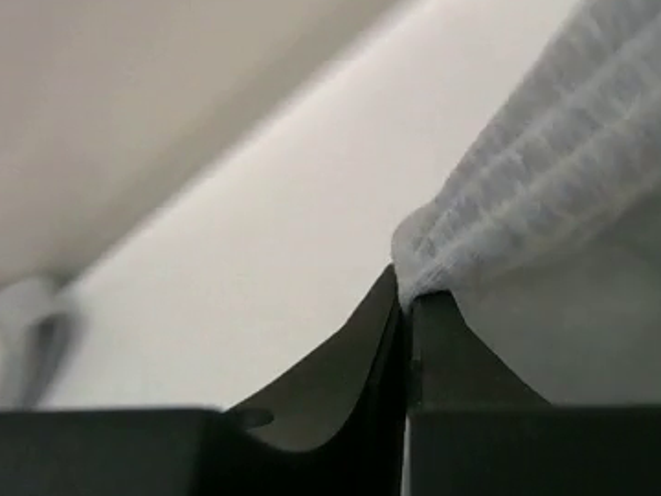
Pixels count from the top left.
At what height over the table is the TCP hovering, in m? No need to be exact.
approximately 0.21m
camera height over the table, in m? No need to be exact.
approximately 0.32m
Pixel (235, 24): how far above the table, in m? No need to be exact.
approximately 0.08m
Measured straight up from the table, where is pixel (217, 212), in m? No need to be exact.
approximately 0.00m
